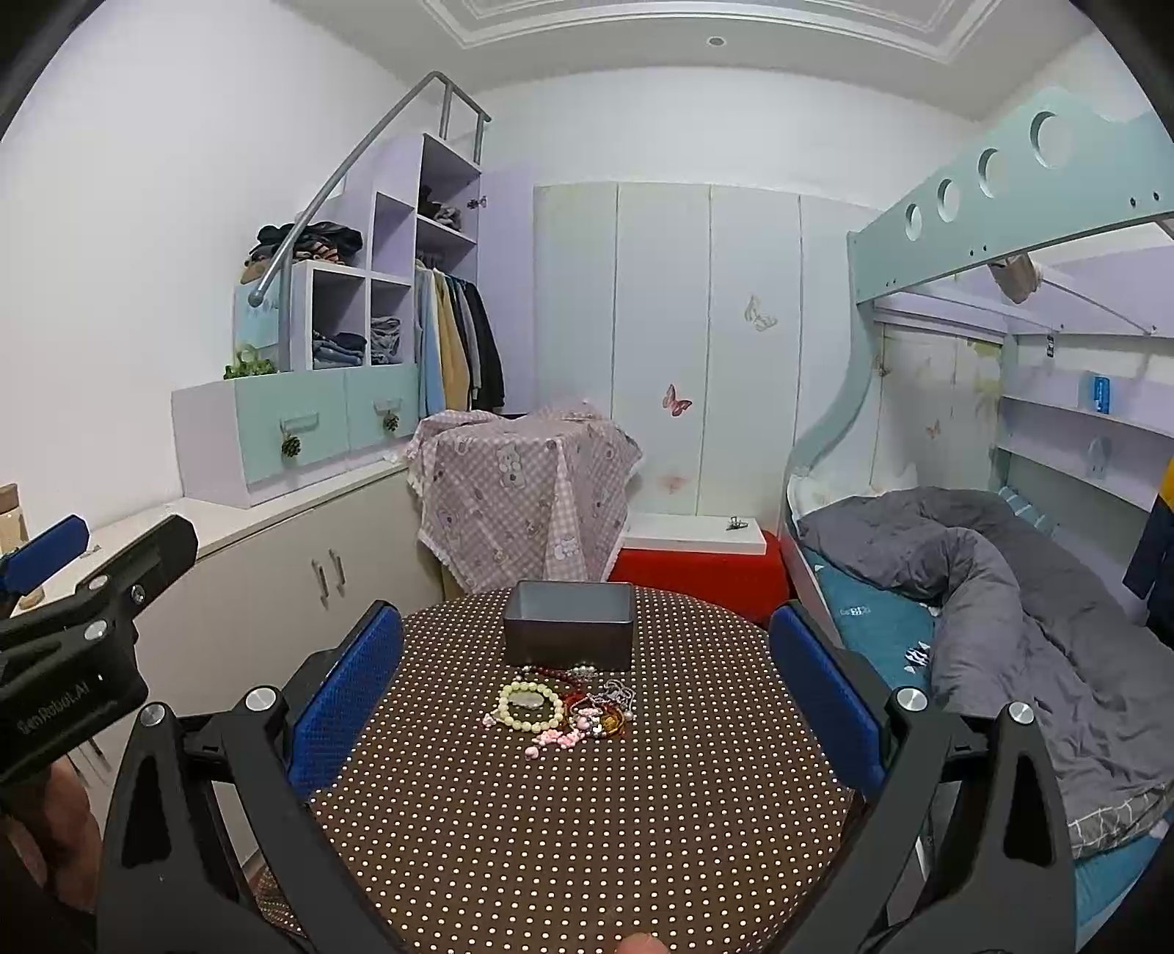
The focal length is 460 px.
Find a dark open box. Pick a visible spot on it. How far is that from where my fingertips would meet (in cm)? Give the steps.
Where the fingertips would meet: at (588, 603), depth ≈ 12.9 cm
Dark open box: at (569, 632), depth ≈ 46.3 cm
Forward = object depth − fingertip depth = 46.3 − 12.9 = 33.4 cm
Right of the fingertips ≈ -1.8 cm
Down from the fingertips ≈ 12.7 cm
Distance = √(forward² + right² + down²) = √(33.4² + (-1.8)² + 12.7²) = 35.8 cm
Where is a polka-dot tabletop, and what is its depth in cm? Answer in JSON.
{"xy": [588, 822], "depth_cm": 27.5}
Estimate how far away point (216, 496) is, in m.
0.833
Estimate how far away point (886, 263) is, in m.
1.167
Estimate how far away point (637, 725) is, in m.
0.387
